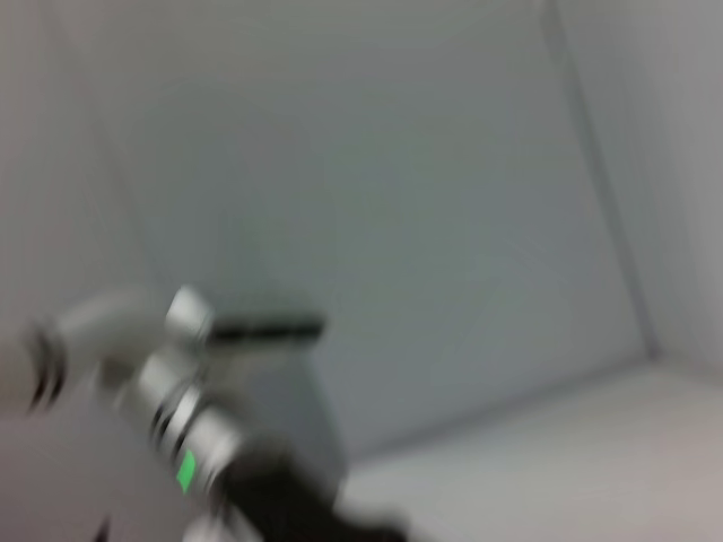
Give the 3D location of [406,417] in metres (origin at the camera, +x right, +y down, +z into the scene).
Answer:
(0.048, 0.187, 0.881)

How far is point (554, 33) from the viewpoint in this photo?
832 mm

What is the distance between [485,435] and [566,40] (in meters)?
0.488

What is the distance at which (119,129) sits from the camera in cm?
80.6

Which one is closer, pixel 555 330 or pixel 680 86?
pixel 680 86

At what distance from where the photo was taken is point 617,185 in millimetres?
849

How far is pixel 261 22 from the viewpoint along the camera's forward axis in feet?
2.625

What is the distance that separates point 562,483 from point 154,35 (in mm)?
655

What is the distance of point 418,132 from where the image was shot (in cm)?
83.7

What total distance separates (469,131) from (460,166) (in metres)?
0.044

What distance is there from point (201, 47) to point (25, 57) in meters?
0.211

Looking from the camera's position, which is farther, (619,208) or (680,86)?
(619,208)

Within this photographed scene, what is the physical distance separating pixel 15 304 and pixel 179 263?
0.216 meters

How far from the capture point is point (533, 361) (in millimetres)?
894

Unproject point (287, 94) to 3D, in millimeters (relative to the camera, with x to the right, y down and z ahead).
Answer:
(-97, -212, 814)

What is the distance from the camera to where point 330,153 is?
0.826 metres

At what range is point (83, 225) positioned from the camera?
84.9 cm

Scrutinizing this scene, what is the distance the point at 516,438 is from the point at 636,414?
0.431ft

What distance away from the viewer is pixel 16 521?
999mm

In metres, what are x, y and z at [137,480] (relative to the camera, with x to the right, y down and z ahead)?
(-0.336, 0.301, 0.999)
